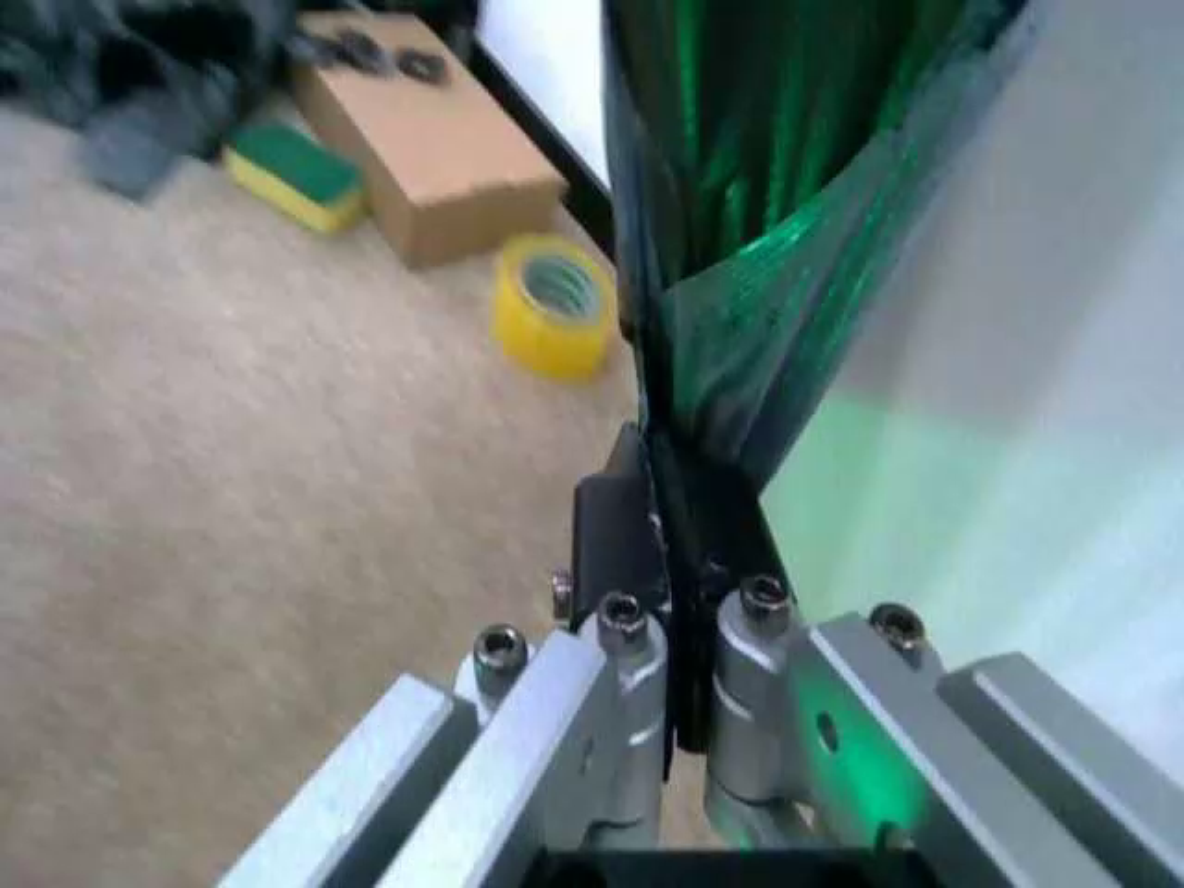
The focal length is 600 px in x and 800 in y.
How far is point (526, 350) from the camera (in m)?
0.560
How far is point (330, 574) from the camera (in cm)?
38.6
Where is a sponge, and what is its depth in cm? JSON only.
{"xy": [296, 169], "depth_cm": 56.6}
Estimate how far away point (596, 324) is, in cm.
58.2
